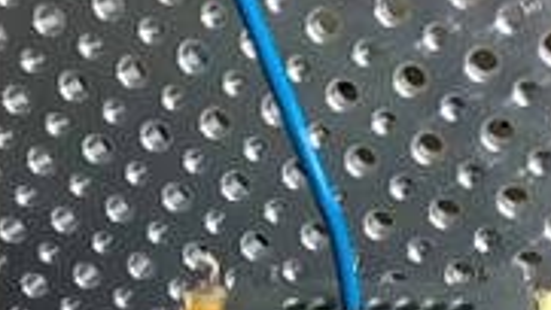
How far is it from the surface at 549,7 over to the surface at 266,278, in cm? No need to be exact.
~12 centimeters
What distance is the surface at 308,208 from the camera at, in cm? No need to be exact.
~27 centimeters
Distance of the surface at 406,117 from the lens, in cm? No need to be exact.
~25 centimeters
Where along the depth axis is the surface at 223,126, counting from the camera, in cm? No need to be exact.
~27 centimeters
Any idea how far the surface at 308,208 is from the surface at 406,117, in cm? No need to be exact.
~4 centimeters
